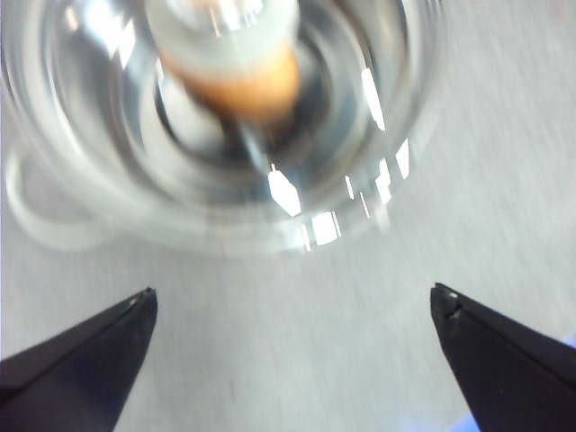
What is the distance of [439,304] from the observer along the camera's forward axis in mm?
127

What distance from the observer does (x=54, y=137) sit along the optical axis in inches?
8.93

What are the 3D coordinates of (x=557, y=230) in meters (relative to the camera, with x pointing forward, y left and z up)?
(0.369, -0.235, -0.013)

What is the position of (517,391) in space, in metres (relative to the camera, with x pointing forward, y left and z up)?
(0.092, -0.050, -0.039)

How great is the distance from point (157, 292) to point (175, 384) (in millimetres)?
82

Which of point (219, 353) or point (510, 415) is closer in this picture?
point (510, 415)

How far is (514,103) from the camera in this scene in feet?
1.226

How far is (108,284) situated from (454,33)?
1.264 feet

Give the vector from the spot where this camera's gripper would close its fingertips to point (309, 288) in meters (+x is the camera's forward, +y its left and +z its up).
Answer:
(0.232, -0.013, -0.038)

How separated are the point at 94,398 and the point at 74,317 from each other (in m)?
0.306

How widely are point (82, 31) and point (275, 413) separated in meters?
0.326

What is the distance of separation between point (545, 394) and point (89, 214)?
0.369 meters

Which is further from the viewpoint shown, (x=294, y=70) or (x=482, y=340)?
(x=294, y=70)

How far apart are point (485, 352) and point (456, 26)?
358mm

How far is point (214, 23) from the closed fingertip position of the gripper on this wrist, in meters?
0.122

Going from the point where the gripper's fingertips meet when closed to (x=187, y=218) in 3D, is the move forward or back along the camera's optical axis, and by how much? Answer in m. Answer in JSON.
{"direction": "forward", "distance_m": 0.096}

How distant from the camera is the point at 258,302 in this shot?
36.4 cm

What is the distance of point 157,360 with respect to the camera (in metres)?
0.362

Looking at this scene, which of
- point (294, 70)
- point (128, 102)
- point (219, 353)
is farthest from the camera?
point (219, 353)

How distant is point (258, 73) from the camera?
0.205m

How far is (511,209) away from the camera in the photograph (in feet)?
1.211

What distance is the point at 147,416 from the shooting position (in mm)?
360

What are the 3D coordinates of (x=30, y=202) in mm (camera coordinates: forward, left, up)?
(366, 236, 12)

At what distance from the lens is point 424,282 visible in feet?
1.198

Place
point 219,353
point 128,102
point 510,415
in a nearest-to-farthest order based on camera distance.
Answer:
1. point 510,415
2. point 128,102
3. point 219,353

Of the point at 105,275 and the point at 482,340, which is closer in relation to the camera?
the point at 482,340

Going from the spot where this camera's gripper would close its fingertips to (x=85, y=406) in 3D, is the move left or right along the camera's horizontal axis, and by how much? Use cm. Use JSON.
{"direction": "left", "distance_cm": 4.8}
